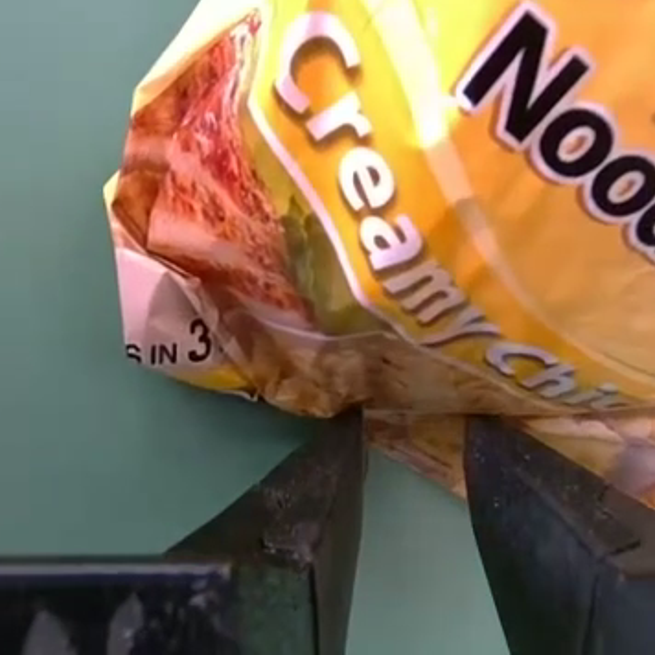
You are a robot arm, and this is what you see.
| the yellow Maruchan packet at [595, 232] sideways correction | Right by 0.013 meters. |
